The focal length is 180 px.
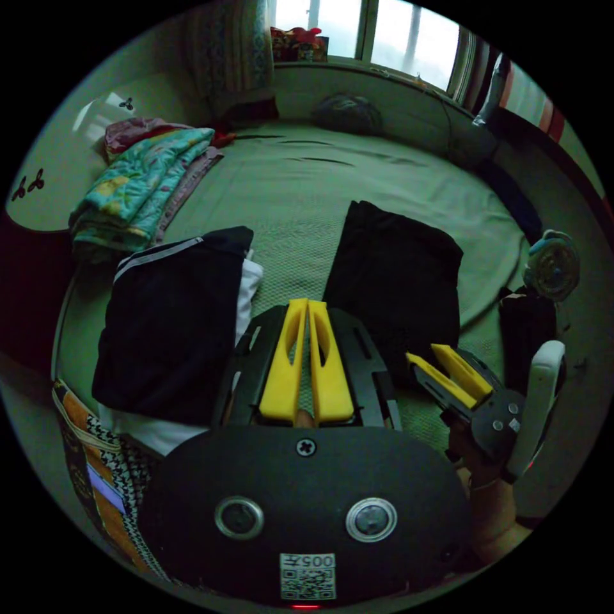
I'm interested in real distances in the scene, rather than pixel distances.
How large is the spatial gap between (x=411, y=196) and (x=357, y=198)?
0.668 feet

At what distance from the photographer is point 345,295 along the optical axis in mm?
280

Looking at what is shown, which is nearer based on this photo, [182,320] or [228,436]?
[228,436]

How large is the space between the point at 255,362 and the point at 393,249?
1.099 ft

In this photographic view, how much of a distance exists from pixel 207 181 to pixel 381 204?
0.52 m

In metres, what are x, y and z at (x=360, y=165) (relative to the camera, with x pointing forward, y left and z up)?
(0.473, -0.170, 0.497)

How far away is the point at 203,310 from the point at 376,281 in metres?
0.27

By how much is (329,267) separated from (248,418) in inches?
10.83

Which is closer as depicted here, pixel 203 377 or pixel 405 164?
pixel 203 377

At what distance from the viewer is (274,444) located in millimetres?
47

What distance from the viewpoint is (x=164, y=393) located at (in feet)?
0.60

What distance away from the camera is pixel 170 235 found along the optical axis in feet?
1.10

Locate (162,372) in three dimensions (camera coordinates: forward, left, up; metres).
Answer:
(0.188, 0.203, -0.082)

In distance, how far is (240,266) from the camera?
0.24 metres

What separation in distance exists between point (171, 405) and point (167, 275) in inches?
7.29

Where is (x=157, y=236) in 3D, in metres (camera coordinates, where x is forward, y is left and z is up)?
(0.306, 0.358, 0.178)

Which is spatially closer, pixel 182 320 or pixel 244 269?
pixel 182 320

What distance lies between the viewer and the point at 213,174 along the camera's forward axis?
436mm

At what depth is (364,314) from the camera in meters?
0.27

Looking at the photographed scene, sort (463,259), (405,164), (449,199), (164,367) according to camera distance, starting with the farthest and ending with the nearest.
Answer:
(405,164), (449,199), (463,259), (164,367)

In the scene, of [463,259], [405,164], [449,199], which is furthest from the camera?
[405,164]

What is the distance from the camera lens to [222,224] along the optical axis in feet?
1.13

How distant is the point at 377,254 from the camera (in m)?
0.31
